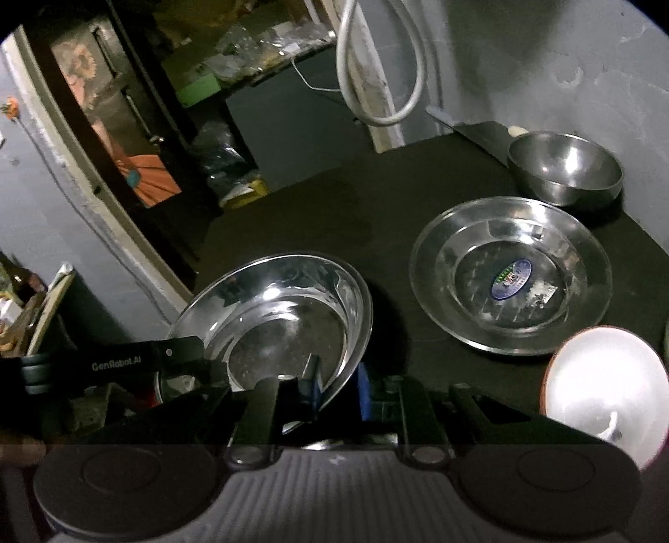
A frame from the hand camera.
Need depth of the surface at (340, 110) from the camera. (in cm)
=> Its depth is about 90.7cm.
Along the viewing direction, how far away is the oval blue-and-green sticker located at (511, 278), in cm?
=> Maybe 21.1cm.
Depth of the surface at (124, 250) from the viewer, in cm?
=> Estimated at 69.8cm.
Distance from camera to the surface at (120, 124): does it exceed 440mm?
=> Yes
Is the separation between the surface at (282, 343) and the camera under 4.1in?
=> No
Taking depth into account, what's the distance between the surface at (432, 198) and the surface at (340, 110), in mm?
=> Around 781mm, point to point.
